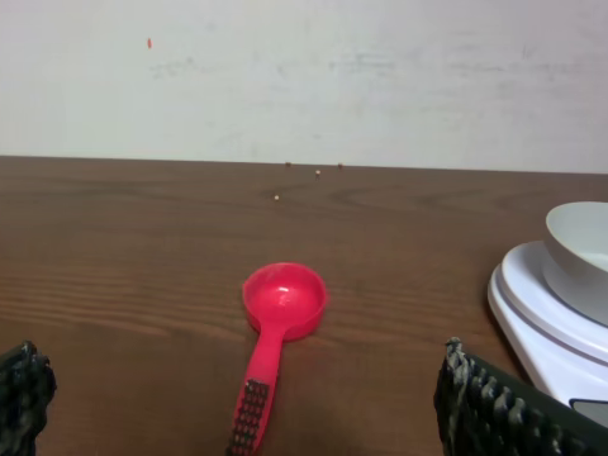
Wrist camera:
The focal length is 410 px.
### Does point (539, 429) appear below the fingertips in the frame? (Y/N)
Y

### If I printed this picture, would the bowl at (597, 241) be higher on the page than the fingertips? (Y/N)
Y

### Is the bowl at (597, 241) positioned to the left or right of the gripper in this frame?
right

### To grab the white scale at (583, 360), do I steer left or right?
right

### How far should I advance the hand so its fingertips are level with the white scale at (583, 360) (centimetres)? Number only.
13.6

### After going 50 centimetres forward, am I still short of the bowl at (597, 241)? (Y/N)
N

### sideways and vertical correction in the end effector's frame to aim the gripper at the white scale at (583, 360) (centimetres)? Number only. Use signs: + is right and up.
[22.5, -12.7]

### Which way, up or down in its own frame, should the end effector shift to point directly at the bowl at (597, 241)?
down

